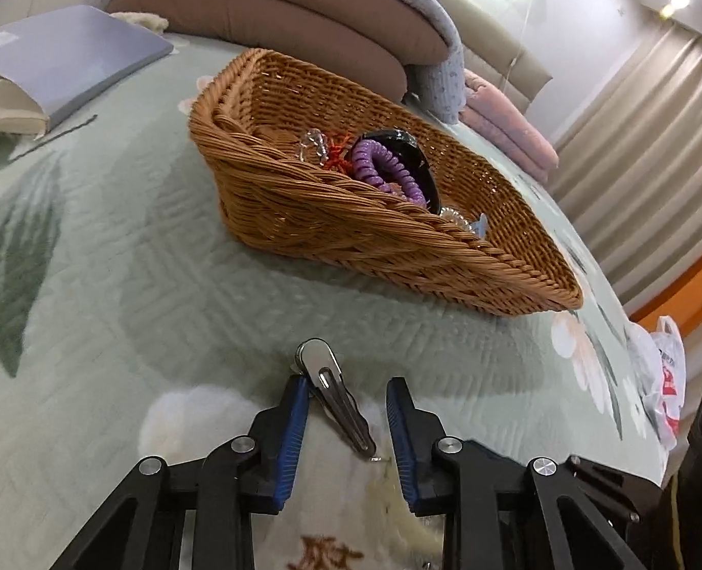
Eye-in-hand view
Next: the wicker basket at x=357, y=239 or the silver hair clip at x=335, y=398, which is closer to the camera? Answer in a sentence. When the wicker basket at x=357, y=239 and the silver hair clip at x=335, y=398 are compared by distance to the camera, the closer is the silver hair clip.
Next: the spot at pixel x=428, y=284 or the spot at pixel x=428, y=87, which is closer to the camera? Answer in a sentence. When the spot at pixel x=428, y=284 and the spot at pixel x=428, y=87 are compared by distance to the camera, the closer is the spot at pixel x=428, y=284.
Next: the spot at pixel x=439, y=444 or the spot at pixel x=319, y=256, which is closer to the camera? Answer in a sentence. When the spot at pixel x=439, y=444 and the spot at pixel x=319, y=256 are compared by distance to the camera, the closer is the spot at pixel x=439, y=444.
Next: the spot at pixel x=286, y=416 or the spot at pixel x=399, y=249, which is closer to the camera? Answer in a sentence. When the spot at pixel x=286, y=416 and the spot at pixel x=399, y=249 are compared by distance to the camera, the closer is the spot at pixel x=286, y=416.
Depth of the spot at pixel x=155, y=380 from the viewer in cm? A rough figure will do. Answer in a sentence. Looking through the camera, the spot at pixel x=155, y=380 is about 9 centimeters away.
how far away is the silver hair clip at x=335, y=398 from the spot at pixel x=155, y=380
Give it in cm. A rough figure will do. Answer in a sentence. The Euclidean distance from the spot at pixel x=155, y=380 to the silver hair clip at x=335, y=398 measures 7 centimeters.
